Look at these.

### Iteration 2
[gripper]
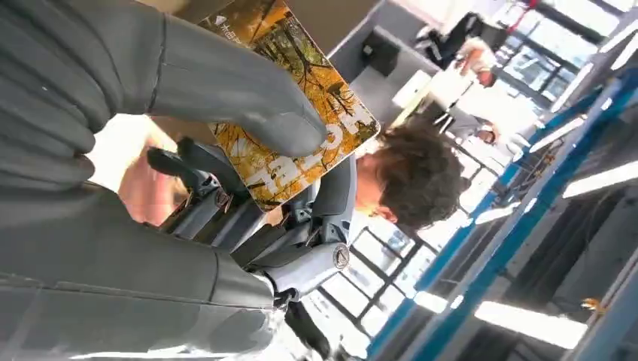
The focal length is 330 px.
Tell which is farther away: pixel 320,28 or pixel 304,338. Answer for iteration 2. Pixel 304,338 is farther.
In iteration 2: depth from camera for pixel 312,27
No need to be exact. It's 0.35m away.

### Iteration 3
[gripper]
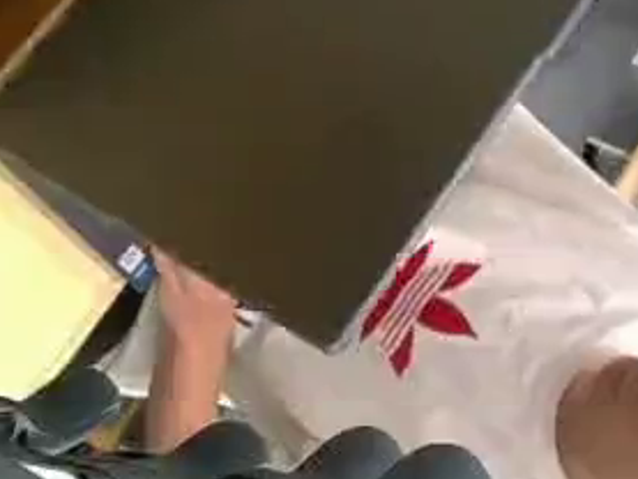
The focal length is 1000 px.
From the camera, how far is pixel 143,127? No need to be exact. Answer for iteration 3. 0.42m from the camera.

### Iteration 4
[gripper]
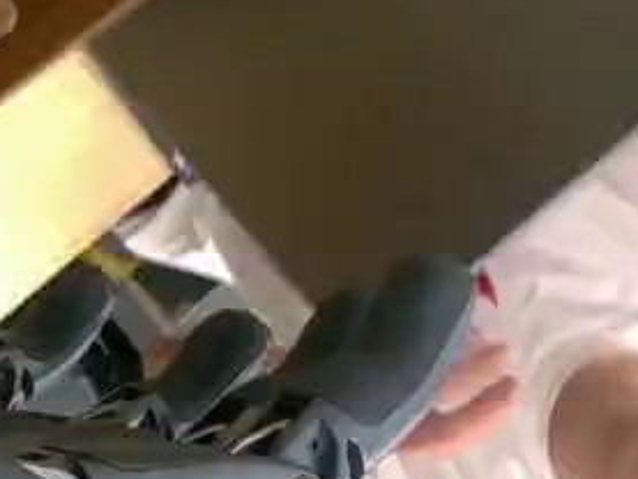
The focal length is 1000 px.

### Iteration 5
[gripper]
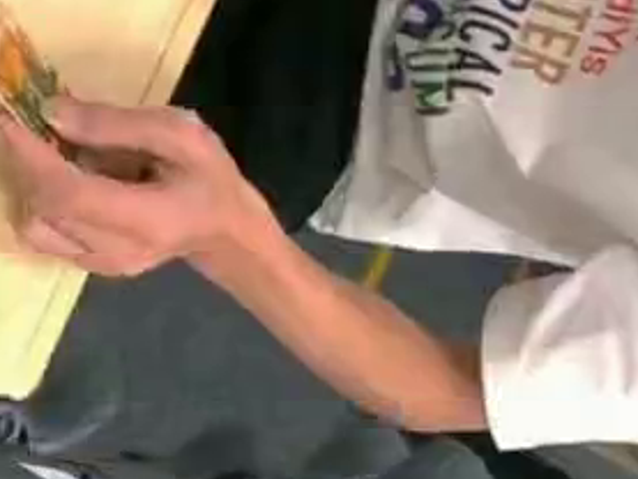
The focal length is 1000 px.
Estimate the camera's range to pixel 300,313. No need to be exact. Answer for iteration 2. 1.92m, roughly.
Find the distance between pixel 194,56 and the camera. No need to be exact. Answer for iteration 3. Looks like 0.43m.
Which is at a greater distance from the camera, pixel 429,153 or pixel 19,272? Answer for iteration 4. Pixel 19,272, by depth.
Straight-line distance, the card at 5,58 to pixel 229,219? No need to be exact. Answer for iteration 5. Roughly 0.13m.
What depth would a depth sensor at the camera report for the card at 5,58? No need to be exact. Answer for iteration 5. It's roughly 0.41m from the lens.
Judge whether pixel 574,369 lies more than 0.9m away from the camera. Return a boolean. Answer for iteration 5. False
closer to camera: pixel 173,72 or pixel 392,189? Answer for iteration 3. I'd say pixel 392,189.
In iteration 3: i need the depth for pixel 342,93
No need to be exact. 0.38m or so.
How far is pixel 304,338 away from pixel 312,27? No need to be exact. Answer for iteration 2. 1.81m or so.
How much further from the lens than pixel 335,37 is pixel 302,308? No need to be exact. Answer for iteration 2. Depth difference is 1.62m.
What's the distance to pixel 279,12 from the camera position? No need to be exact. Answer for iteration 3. It's about 0.42m away.
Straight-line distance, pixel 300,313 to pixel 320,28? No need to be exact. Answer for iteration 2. Around 1.84m, point to point.
